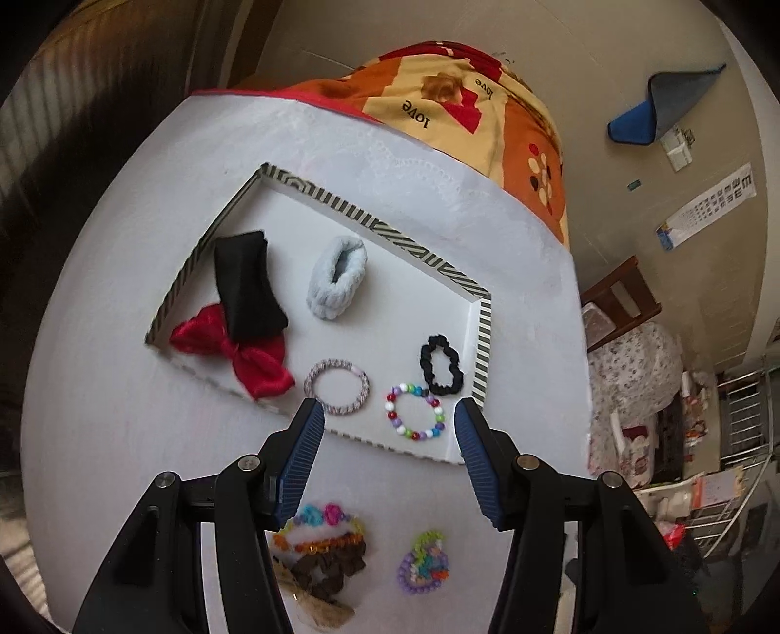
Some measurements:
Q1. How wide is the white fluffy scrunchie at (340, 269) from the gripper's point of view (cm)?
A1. 4.3

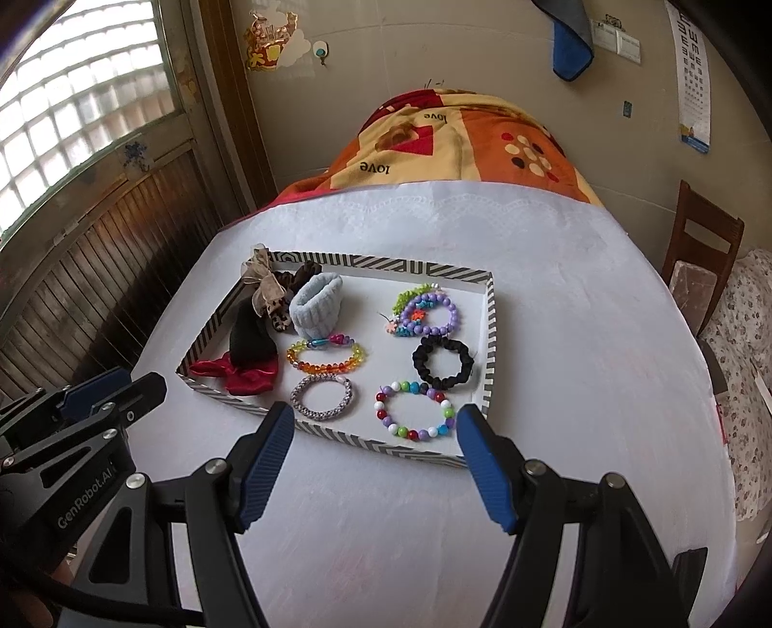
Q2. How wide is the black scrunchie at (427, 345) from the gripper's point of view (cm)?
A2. 6.3

